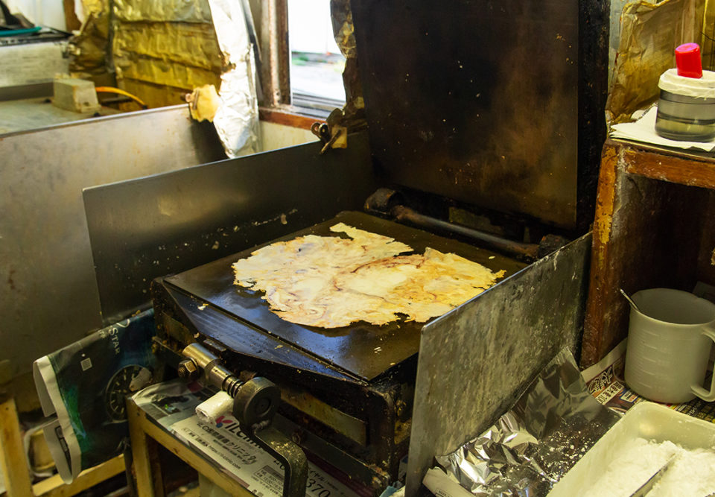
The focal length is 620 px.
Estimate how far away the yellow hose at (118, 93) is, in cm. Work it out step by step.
Opposite edges: (94, 88), (147, 107)
Real span ≈ 24.5 cm
Apparent span = √((147 − 94)² + (107 − 88)²) = 56 px
Depth = focal length × real span ÷ apparent span = 620 × 24.5 ÷ 56 = 271.2 cm
